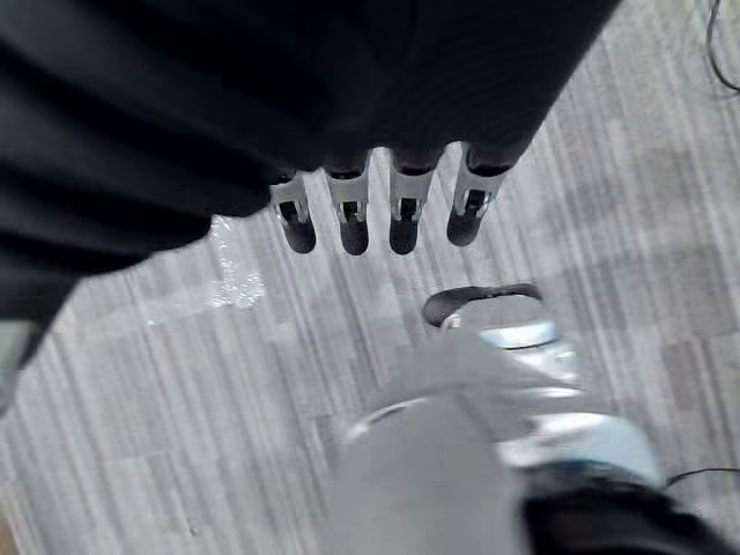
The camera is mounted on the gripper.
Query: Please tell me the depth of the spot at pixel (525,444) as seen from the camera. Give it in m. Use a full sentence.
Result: The estimated depth of the spot at pixel (525,444) from the camera is 0.227 m.
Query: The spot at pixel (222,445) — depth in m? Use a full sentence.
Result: Relative to the camera, the spot at pixel (222,445) sits at a depth of 0.802 m.
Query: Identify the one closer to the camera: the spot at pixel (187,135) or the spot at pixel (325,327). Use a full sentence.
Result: Of the spot at pixel (325,327) and the spot at pixel (187,135), the one nearer the lens is the spot at pixel (187,135).
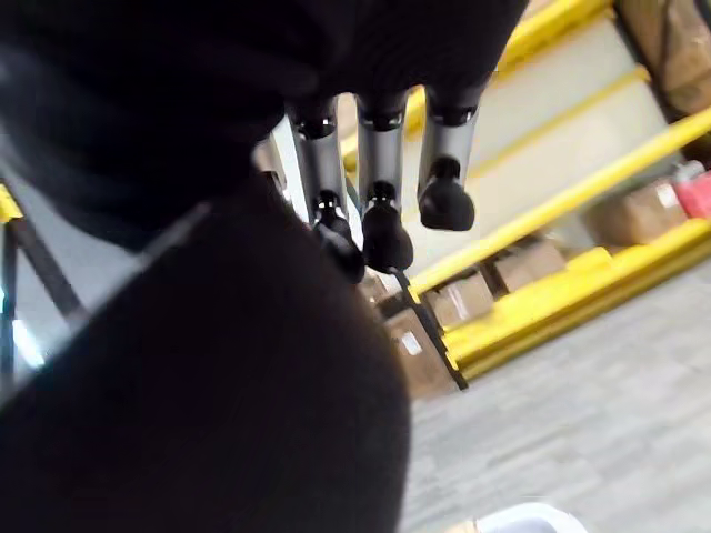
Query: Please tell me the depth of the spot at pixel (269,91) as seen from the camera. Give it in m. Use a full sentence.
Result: The estimated depth of the spot at pixel (269,91) from the camera is 0.058 m.
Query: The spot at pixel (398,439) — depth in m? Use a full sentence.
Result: Relative to the camera, the spot at pixel (398,439) sits at a depth of 0.087 m.
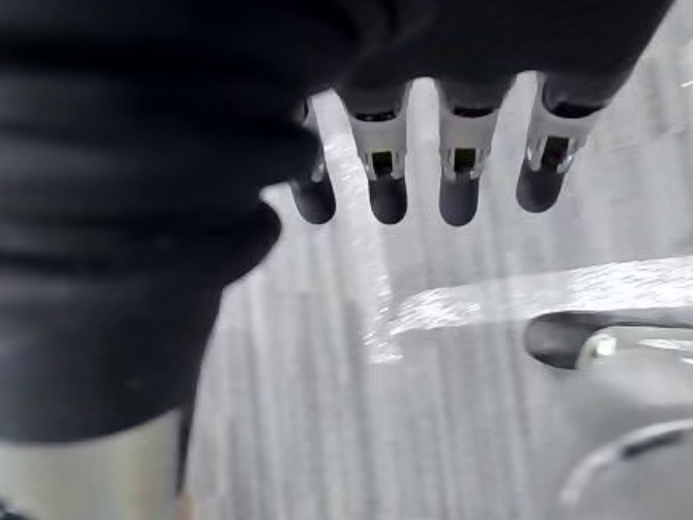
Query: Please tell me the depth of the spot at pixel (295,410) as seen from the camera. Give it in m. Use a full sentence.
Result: The estimated depth of the spot at pixel (295,410) from the camera is 0.854 m.
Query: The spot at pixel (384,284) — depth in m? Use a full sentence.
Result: Relative to the camera, the spot at pixel (384,284) sits at a depth of 0.734 m.
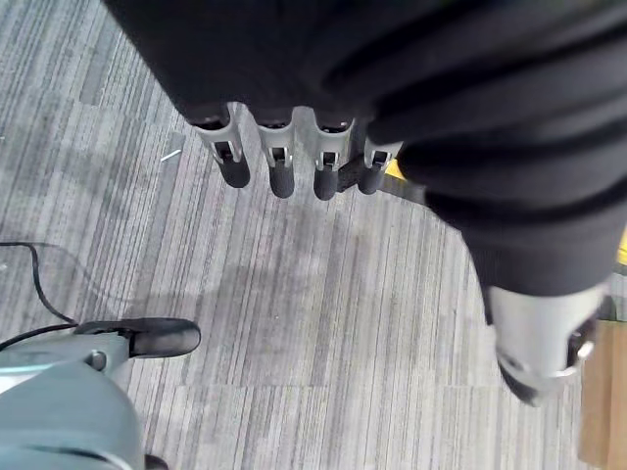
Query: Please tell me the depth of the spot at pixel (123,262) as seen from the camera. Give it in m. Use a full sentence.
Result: The estimated depth of the spot at pixel (123,262) from the camera is 0.520 m.
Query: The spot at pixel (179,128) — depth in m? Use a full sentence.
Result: Relative to the camera, the spot at pixel (179,128) sits at a depth of 0.551 m.
